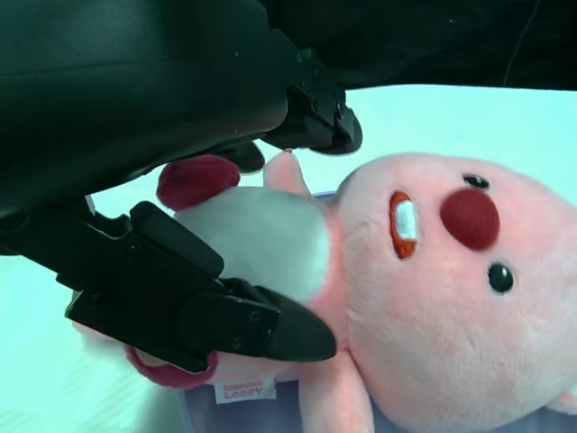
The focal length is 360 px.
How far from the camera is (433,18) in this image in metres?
0.595

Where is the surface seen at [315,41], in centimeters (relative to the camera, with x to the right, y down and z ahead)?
(4.1, -32.1, 65.4)

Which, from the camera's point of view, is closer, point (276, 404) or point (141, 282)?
point (141, 282)

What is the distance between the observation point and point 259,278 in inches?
4.83

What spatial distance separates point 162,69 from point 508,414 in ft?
0.470

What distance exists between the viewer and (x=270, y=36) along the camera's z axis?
3.34 inches

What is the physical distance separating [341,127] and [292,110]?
0.099 ft

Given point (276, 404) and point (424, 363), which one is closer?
point (424, 363)

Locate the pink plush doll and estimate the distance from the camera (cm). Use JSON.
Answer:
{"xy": [451, 299], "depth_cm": 11.4}

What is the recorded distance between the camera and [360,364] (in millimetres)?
131

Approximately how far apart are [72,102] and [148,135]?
0.042 feet

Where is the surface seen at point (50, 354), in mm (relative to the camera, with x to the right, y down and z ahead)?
(-134, 76, 195)

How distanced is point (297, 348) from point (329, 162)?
0.234 meters

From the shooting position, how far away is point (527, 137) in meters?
0.344

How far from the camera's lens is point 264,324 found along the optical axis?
0.329ft

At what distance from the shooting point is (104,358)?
0.193 metres

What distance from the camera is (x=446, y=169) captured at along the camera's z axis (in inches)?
5.27

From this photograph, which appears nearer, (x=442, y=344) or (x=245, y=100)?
(x=245, y=100)
